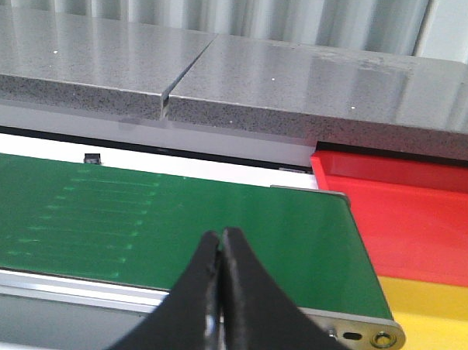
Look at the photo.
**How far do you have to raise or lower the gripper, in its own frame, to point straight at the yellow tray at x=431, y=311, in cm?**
Move 17.5 centimetres down.

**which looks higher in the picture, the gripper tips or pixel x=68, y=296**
The gripper tips are higher in the picture.

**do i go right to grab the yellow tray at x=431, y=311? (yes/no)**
yes

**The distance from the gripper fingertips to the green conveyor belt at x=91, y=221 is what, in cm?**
It's 21.5 centimetres.

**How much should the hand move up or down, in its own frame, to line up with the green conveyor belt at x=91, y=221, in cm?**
It's 8.5 centimetres down in the gripper's frame.

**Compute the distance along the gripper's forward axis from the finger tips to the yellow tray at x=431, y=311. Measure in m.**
0.170 metres or so.

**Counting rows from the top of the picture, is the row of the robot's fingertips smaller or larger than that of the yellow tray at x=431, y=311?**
The row number is smaller for the robot's fingertips.

